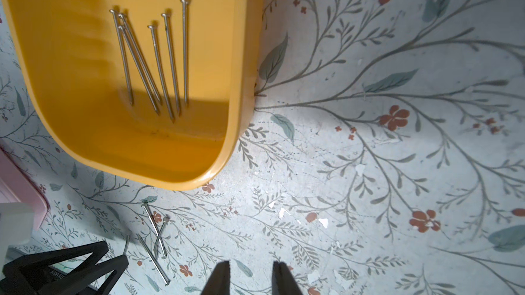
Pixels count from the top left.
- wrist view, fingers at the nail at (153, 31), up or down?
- up
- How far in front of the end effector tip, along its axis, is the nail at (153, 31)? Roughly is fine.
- roughly 13 cm
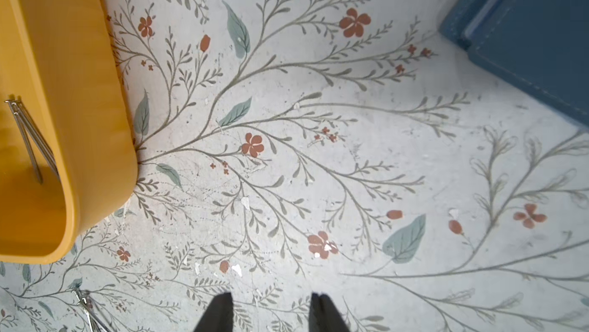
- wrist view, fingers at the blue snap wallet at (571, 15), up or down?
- up
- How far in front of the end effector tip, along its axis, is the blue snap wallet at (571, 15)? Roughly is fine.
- roughly 6 cm
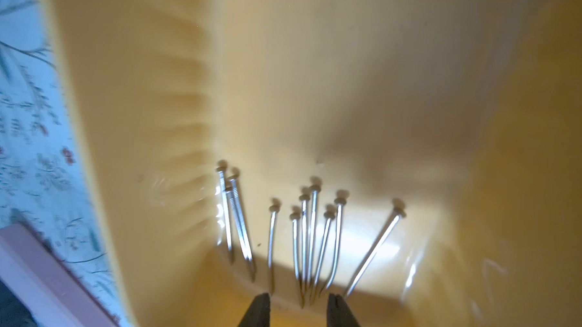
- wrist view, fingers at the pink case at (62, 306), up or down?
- down
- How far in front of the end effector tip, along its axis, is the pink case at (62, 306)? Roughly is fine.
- roughly 11 cm
